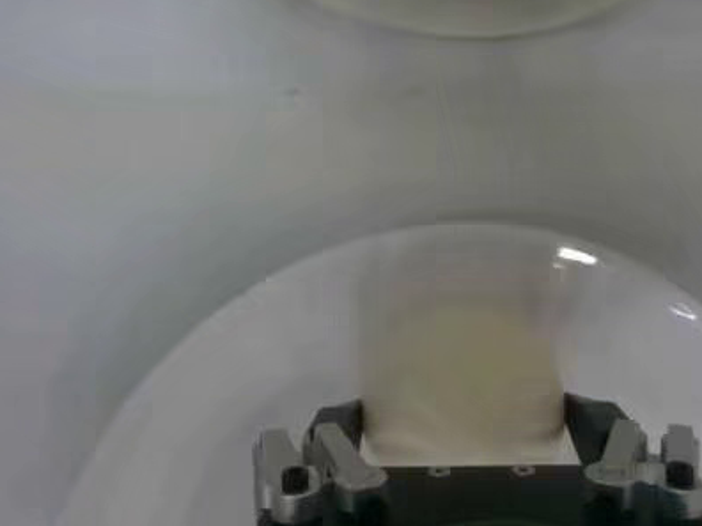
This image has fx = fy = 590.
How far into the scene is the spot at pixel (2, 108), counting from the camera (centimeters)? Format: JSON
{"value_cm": 25.7}
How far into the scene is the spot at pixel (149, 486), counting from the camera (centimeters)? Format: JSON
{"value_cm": 23.1}
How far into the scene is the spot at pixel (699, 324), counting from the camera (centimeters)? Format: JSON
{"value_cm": 22.6}
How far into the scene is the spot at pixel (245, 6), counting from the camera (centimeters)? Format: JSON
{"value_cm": 25.9}
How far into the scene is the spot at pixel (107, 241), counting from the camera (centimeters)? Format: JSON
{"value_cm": 25.1}
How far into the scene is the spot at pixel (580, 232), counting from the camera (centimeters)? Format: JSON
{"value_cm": 24.6}
